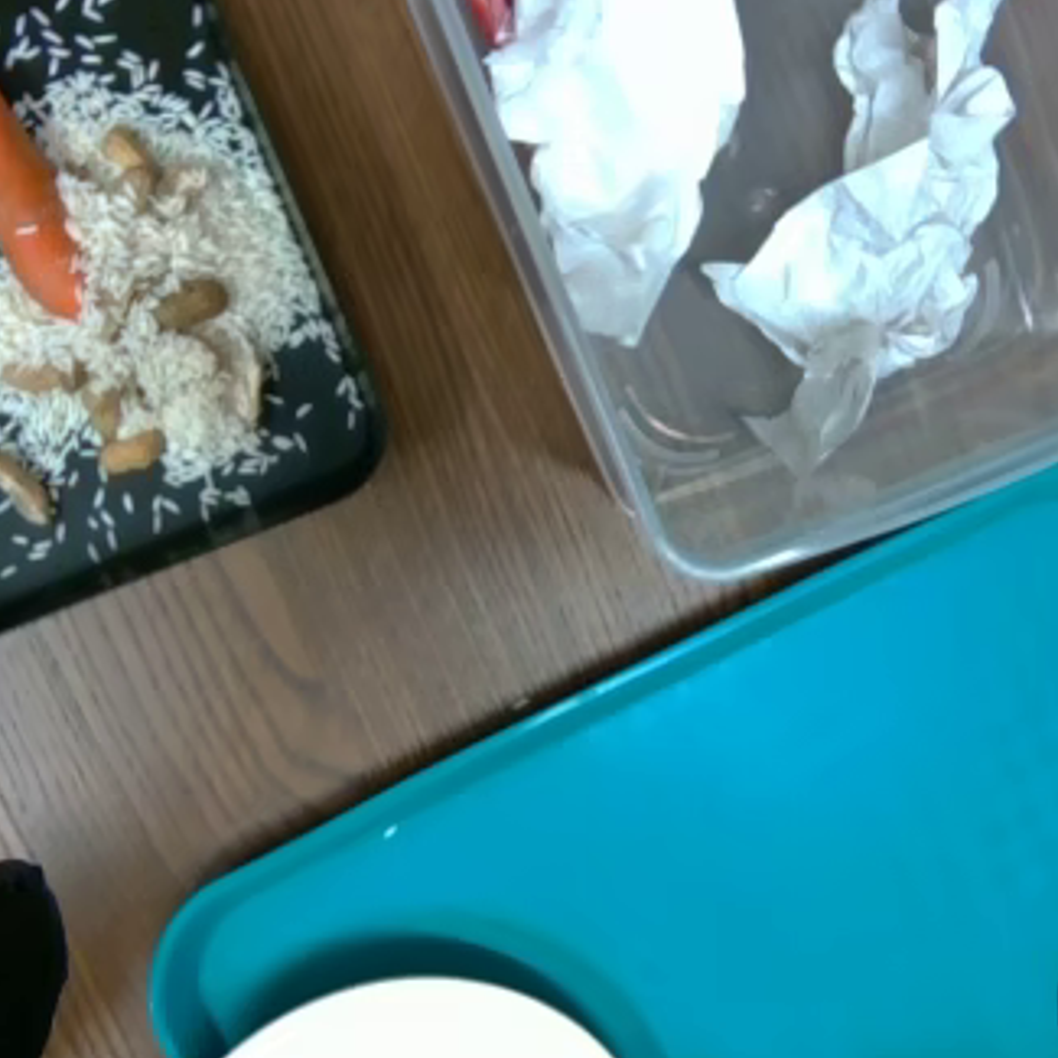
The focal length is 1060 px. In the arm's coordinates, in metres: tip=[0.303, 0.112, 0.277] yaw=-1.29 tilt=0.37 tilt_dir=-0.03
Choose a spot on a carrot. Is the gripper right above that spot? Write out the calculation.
Carrot: pixel (1, 167)
Going straight down, the gripper lands at: (471, 559)
Error right in the image ≈ -0.144 m
Error up in the image ≈ 0.124 m
Image right, in the arm's axes = (cos(yaw), sin(yaw)) = (cos(-1.29), sin(-1.29)) = (0.277, -0.961)
Image up, in the arm's axes = (-sin(yaw), cos(yaw)) = (0.961, 0.277)
Move = error right · image right + error up · image up = -0.144 · (0.277, -0.961) + 0.124 · (0.961, 0.277) = (0.079, 0.173) m
Goal = tip + move = (0.303, 0.112) + (0.079, 0.173) = (0.382, 0.285) m
Distance to move = √(0.079² + 0.173²) = 0.190 m
Lined up (within 0.02 m)? 0.190 ≥ 0.02, so no
